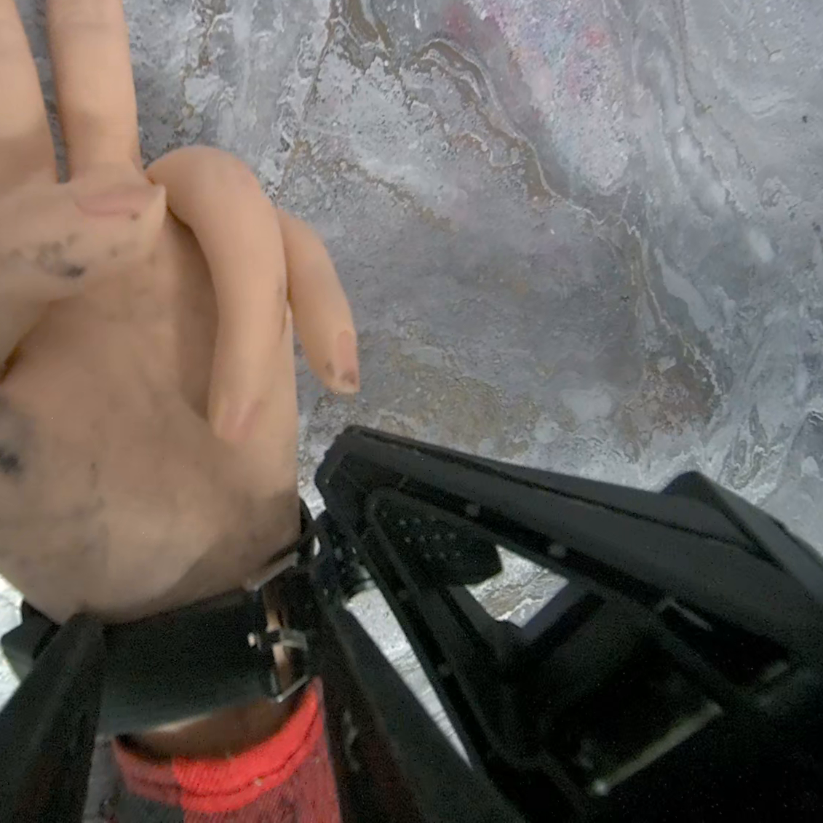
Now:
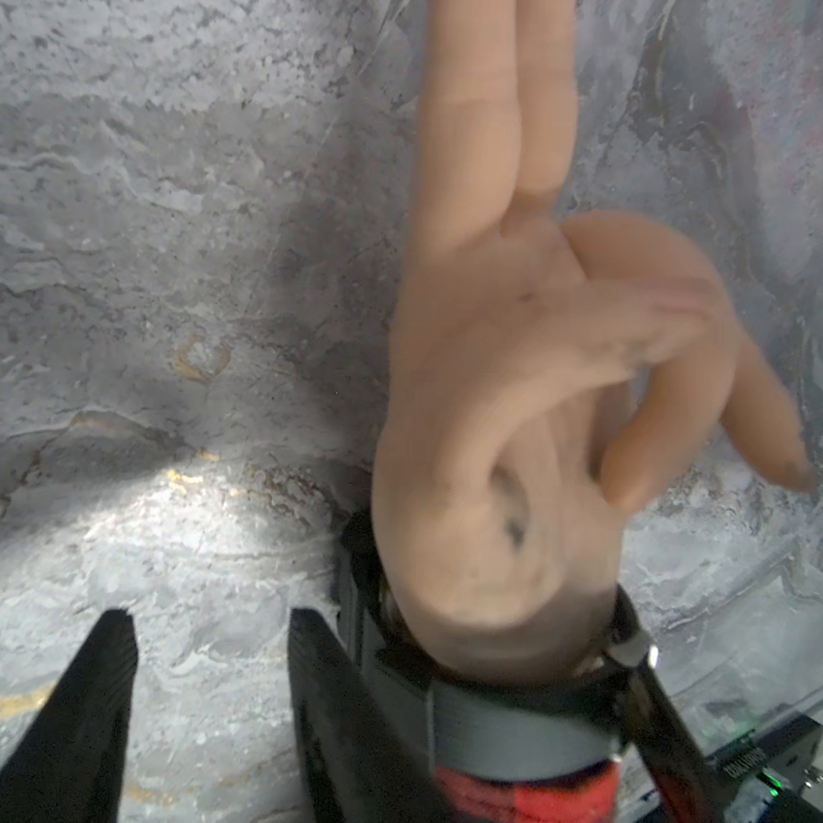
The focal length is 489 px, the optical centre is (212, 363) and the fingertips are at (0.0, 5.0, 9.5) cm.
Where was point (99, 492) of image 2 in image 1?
out of view
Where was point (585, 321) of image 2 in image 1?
[2, 235]
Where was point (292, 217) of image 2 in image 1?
out of view
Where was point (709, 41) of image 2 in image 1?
out of view
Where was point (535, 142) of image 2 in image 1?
[73, 89]
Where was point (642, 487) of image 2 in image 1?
[224, 408]
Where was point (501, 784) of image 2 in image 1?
[157, 758]
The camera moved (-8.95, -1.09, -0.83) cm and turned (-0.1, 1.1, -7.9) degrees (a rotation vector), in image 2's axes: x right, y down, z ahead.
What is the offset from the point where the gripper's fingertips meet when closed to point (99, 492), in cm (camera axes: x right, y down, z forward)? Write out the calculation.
Same point in image 1: out of view, so can't triangulate
Depth ~ 11.7 cm
Right of the camera ~ -2.7 cm
Down from the camera ~ 2.9 cm
From the fingertips = (right, down, depth) - fingertips = (-2.7, 2.9, 11.7) - (0.0, 5.0, 9.5) = (-2.7, -2.1, 2.2) cm
Between the fingers? no
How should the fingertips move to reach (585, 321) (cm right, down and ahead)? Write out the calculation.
Same point in image 1: (2, 235)
Lens distortion: small
Corrected for the turn = (2, 235) rotated by (0.1, -1.1, 7.9) degrees = (11, 205)
Parallax in x = 11 - 585 = -574 px
Pixels from centre = 11 - 212 = -201 px
Depth = (focal length * move right - pixels from centre * move ahead) / parallax = (489 * (-8.95) - (-201) * (-0.83)) / (-574) = (-4376.55 - 166.83) / (-574) = -4543.38 / (-574) = 7.9 cm
Right of the camera = (x - centre x) * depth / focal length = (585 - 212) * 7.9 / 489 = 6.0 cm
Down from the camera = (y - centre y) * depth / focal length = (321 - 363) * 7.9 / 489 = -0.7 cm
From the fingertips = (right, down, depth) - fingertips = (6.0, -0.7, 7.9) - (0.0, 5.0, 9.5) = (6.0, -5.7, -1.6) cm
Between the fingers? no
